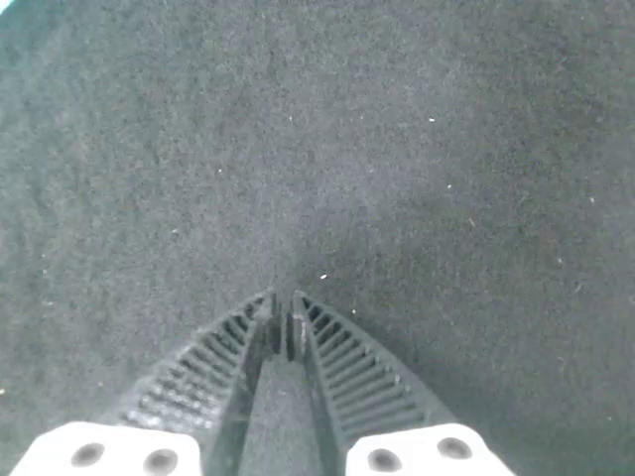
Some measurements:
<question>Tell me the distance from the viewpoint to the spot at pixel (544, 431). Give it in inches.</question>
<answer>The spot at pixel (544, 431) sits about 5.1 inches away.</answer>
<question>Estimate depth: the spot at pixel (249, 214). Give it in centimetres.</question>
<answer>Its depth is about 14.2 centimetres.</answer>
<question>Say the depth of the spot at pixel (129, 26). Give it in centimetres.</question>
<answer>Roughly 15.5 centimetres from the viewpoint.</answer>
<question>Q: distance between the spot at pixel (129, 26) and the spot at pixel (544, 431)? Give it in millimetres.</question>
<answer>About 184 millimetres.</answer>
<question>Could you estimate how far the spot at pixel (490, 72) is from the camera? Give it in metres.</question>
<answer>Depth: 0.143 metres.</answer>
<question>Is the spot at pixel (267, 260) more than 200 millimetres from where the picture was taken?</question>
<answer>No.</answer>
